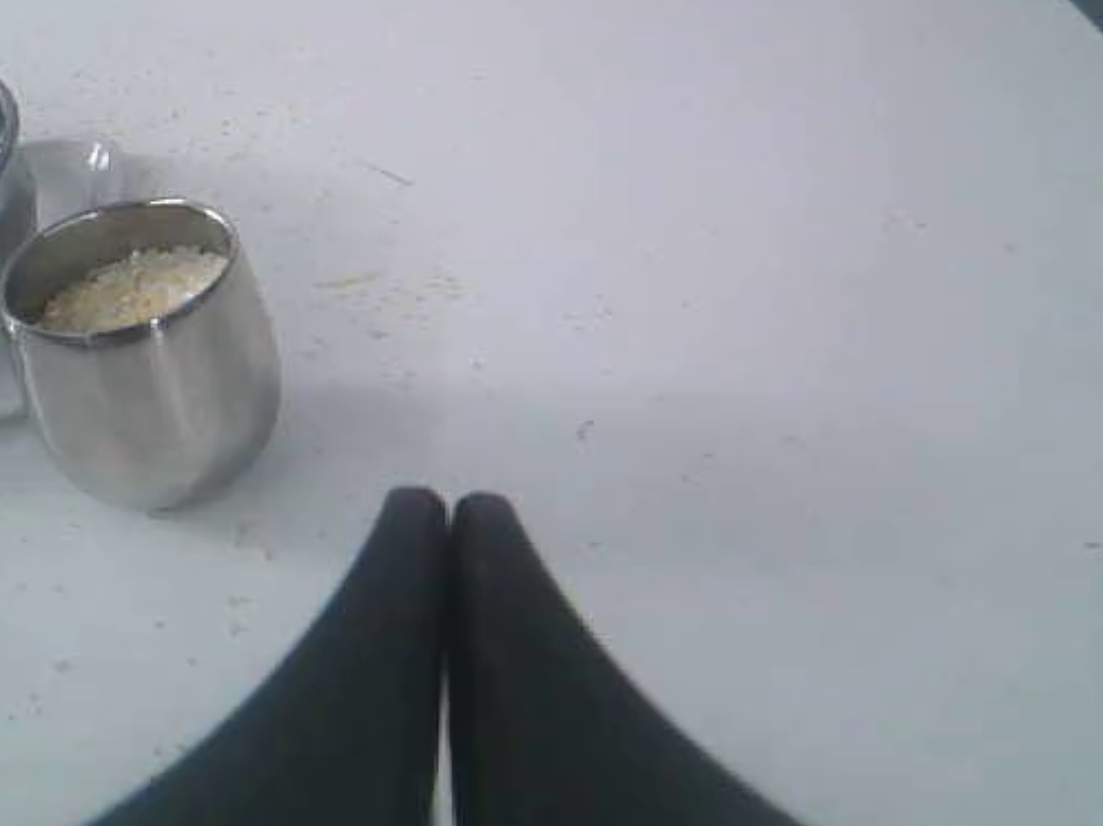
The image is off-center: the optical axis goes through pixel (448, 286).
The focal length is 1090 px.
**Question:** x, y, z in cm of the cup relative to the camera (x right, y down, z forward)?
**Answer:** [-7.9, 2.2, 29.7]

